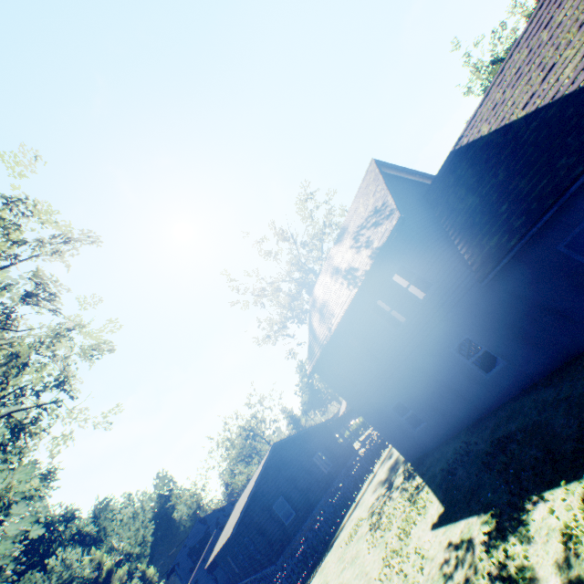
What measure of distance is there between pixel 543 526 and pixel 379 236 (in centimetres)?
961

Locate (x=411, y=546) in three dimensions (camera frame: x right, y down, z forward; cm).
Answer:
(375, 800, 919)

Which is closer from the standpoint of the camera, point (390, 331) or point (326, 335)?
point (390, 331)

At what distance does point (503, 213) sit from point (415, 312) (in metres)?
4.61

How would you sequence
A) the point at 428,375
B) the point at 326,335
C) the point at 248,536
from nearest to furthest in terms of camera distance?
the point at 428,375, the point at 326,335, the point at 248,536

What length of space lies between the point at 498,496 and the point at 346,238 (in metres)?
13.0

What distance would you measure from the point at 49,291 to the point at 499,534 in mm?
16447

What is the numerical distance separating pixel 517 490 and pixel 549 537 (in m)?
1.75

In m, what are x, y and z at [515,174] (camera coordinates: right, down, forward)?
(7.26, -3.81, 9.50)

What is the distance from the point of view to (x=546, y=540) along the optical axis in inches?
210

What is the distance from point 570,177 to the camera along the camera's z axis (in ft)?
25.1

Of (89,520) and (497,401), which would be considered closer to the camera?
(497,401)

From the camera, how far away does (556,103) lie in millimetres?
8656

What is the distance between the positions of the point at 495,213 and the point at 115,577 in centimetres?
5434

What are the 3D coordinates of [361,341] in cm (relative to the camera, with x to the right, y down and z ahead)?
(347, 247, 1450)

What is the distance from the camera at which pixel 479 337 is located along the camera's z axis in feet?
35.2

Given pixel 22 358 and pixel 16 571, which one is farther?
pixel 16 571

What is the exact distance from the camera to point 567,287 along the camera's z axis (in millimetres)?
8617

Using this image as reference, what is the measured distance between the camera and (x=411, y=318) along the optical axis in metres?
12.3

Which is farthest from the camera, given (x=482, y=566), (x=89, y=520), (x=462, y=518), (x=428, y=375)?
(x=89, y=520)

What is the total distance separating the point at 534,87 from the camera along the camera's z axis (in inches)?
379

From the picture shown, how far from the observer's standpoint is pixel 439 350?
12.0 m

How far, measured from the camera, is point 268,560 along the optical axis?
20.6 m
